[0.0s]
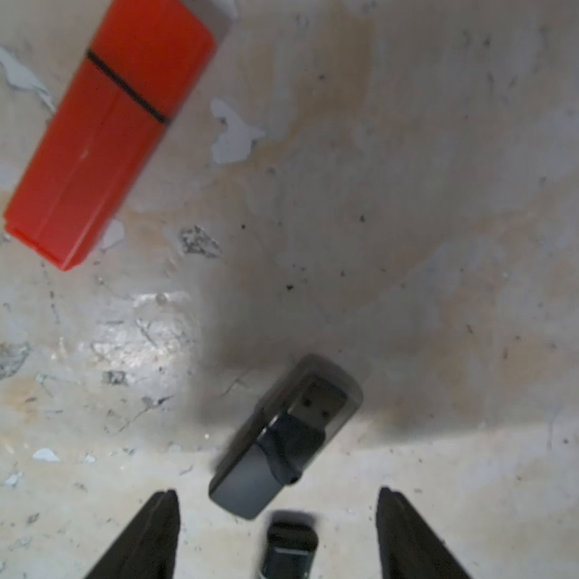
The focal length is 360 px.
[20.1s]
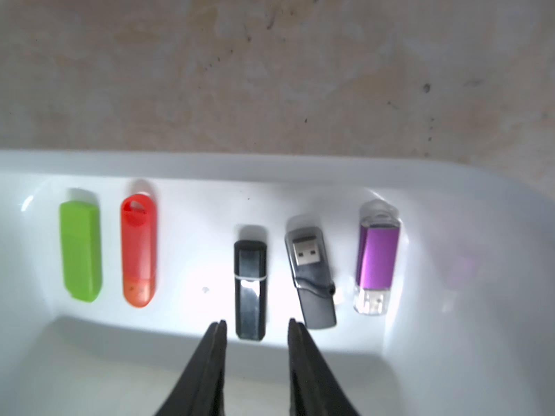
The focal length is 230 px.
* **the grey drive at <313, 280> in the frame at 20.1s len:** 5.5 cm
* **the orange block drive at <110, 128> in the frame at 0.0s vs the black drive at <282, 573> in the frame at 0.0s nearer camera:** The orange block drive
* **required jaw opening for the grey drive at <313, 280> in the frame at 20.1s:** 1.9 cm
